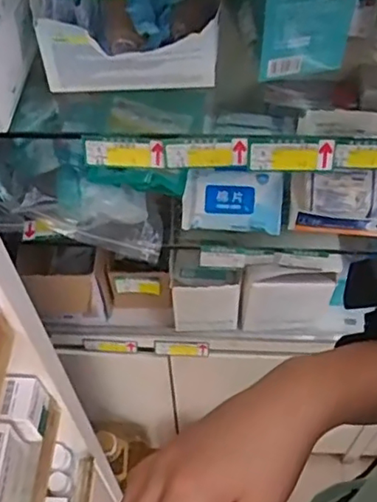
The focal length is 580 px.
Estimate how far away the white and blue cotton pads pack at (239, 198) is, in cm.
76.2
